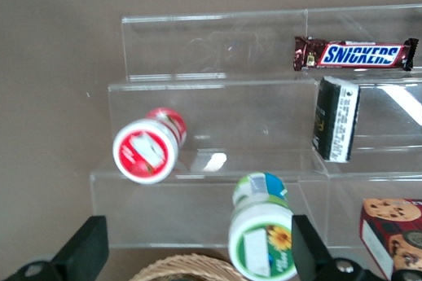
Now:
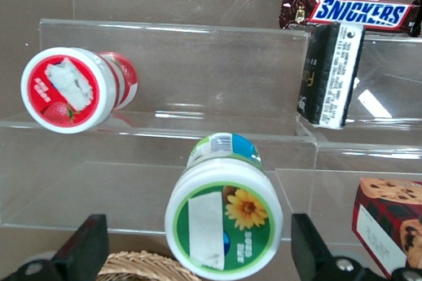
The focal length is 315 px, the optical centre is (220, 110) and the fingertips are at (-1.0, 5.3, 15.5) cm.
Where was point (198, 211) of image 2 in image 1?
[251, 241]
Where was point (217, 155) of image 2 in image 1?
[258, 199]
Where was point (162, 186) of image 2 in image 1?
[215, 212]
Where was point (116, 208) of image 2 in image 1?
[183, 229]
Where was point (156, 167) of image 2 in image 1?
[209, 199]
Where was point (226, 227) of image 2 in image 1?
[270, 251]
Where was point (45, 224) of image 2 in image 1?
[131, 243]
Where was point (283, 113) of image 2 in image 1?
[301, 145]
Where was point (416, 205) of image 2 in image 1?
[402, 222]
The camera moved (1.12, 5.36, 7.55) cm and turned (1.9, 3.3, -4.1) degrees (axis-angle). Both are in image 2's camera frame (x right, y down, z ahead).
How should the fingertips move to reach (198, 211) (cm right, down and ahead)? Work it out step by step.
Match in image 1: (251, 241)
Lens distortion: small
Without the rotation = (251, 241) rotated by (-1.9, -3.3, 4.1) degrees = (223, 254)
Shift in y = 254 - 211 = 43 px
Pixels from centre = 254 - 110 = 144 px
Depth = (focal length × move down - pixels from centre × move ahead) / shift = (315 × 5.36 - 144 × 7.55) / 43 = (1688.4 - 1087.2) / 43 = 601.2 / 43 = 14.0 cm
Right of the camera = (x - centre x) × depth / focal length = (198 - 220) × 14.0 / 315 = -1.0 cm
Down from the camera = (y - centre y) × depth / focal length = (211 - 110) × 14.0 / 315 = 4.5 cm
From the fingertips = (right, down, depth) - fingertips = (-1.0, 4.5, 14.0) - (-1.0, 5.3, 15.5) = (0.0, -0.8, -1.5) cm
Between the fingers? yes
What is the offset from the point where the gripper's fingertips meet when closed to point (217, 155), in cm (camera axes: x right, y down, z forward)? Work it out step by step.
Match in image 1: (258, 199)
Lens distortion: small
Without the rotation = (258, 199) rotated by (-1.9, -3.3, 4.1) degrees = (233, 212)
Shift in y = 212 - 155 = 57 px
Pixels from centre = 212 - 110 = 102 px
Depth = (focal length × move down - pixels from centre × move ahead) / shift = (315 × 5.36 - 102 × 7.55) / 57 = (1688.4 - 770.1) / 57 = 918.3 / 57 = 16.1 cm
Right of the camera = (x - centre x) × depth / focal length = (217 - 220) × 16.1 / 315 = -0.2 cm
Down from the camera = (y - centre y) × depth / focal length = (155 - 110) × 16.1 / 315 = 2.3 cm
From the fingertips = (right, down, depth) - fingertips = (-0.2, 2.3, 16.1) - (-1.0, 5.3, 15.5) = (0.8, -3.0, 0.6) cm
Between the fingers? no
